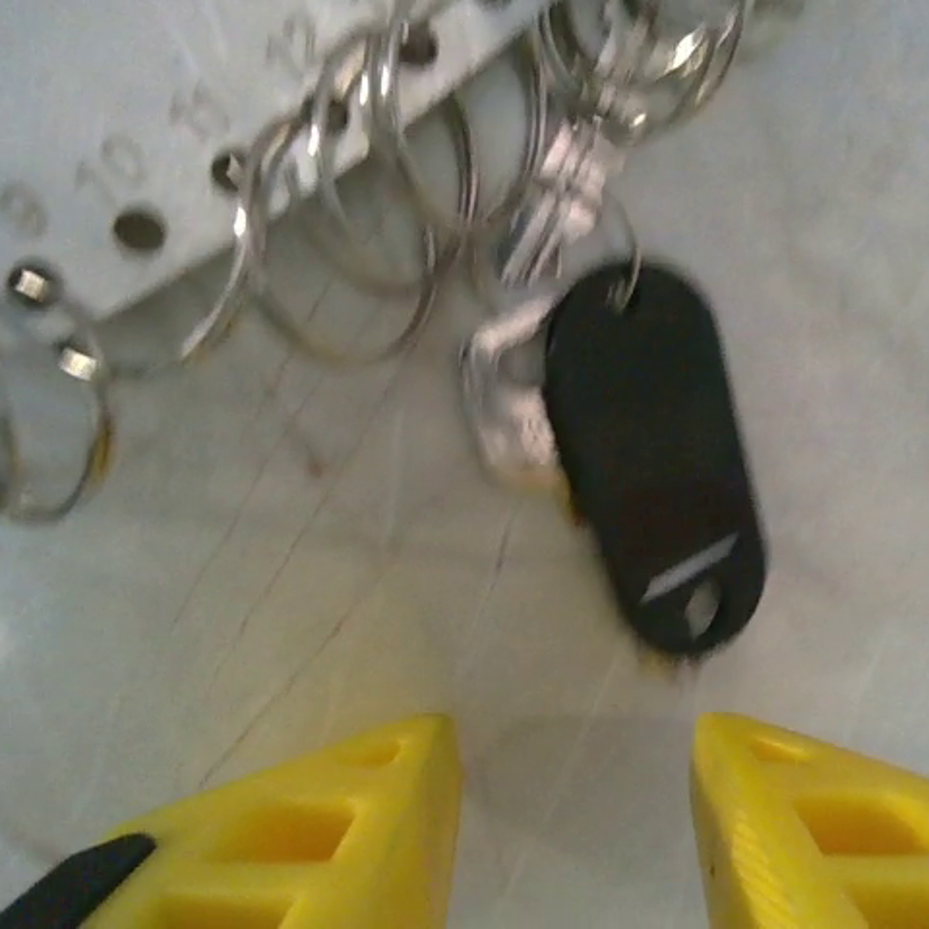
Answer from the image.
Prompt: Before the grasp: does the black key fit within a 0.04 metres grip aperture?
Response: yes

Prompt: What is the longest dimension of the black key (m)?
Response: 0.049 metres

